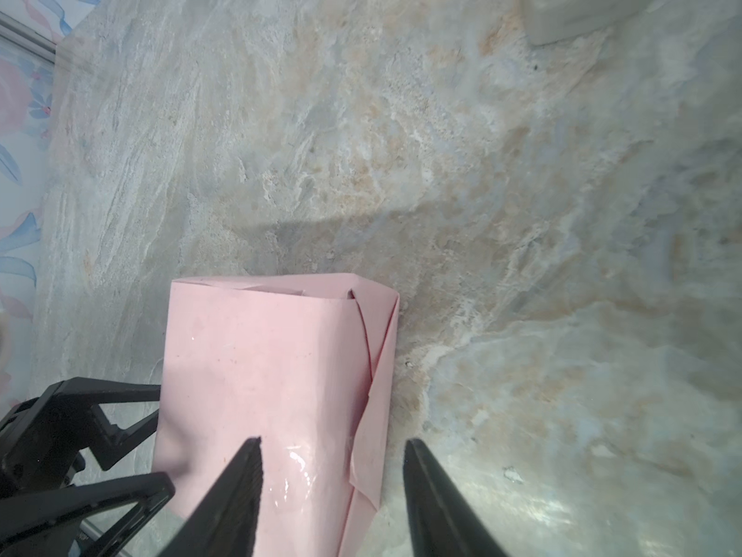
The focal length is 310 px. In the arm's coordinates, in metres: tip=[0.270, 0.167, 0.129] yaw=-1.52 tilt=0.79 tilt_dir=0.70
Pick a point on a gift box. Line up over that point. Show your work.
Gift box: at (280, 346)
Spot straight below the gripper: (428, 388)
Error right in the picture ≈ -0.050 m
Error up in the picture ≈ 0.027 m
Picture right, in the arm's axes = (cos(yaw), sin(yaw)) = (cos(-1.52), sin(-1.52)) = (0.051, -0.999)
Picture up, in the arm's axes = (-sin(yaw), cos(yaw)) = (0.999, 0.051)
Move = error right × picture right + error up × picture up = -0.050 × (0.051, -0.999) + 0.027 × (0.999, 0.051) = (0.024, 0.051) m
Target = tip + move = (0.270, 0.167) + (0.024, 0.051) = (0.294, 0.218) m
Length of the move = √(0.024² + 0.051²) = 0.056 m
Lined up before the move (within 0.02 m)? 0.056 ≥ 0.02, so no
